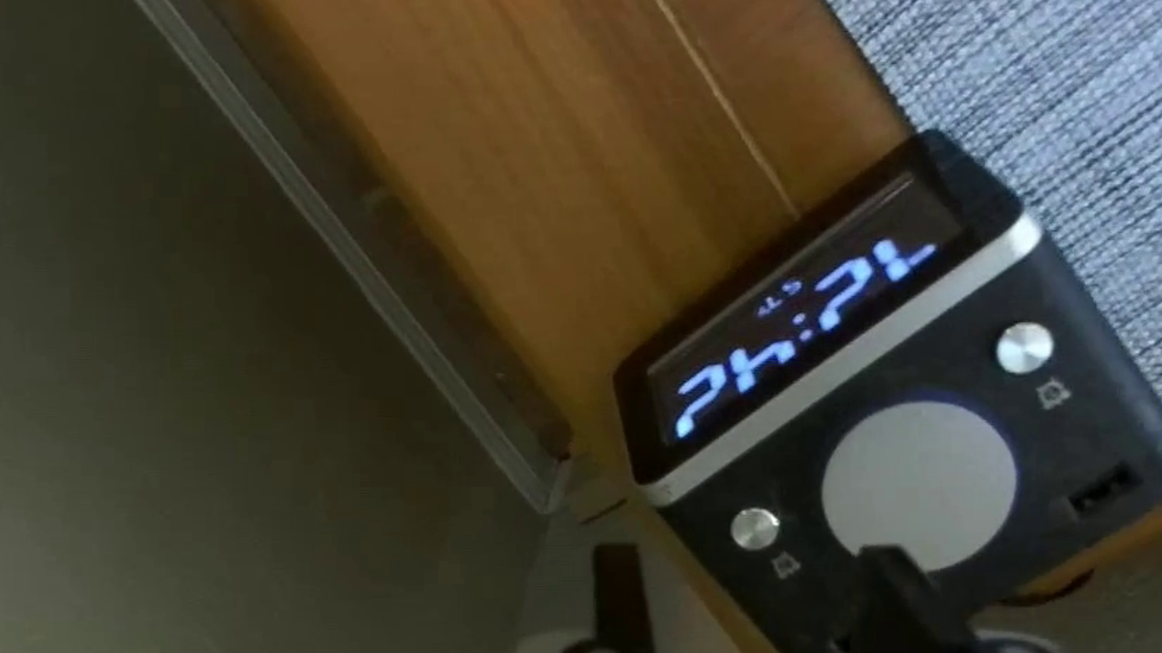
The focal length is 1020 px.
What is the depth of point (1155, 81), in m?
0.24
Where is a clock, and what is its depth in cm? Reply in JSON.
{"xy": [894, 394], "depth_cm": 21.0}
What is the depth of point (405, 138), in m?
0.27
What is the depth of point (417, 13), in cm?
25.2
